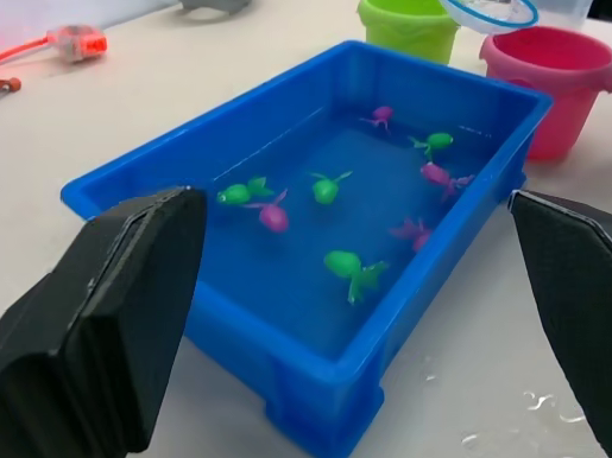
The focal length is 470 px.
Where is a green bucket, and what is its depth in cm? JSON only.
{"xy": [403, 18], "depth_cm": 46.1}
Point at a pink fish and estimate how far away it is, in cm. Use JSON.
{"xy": [273, 218], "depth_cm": 32.1}
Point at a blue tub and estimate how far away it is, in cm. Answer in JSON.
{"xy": [329, 394], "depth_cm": 17.5}
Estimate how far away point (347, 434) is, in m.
0.220
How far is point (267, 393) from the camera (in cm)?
22.4
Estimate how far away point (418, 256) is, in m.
0.222
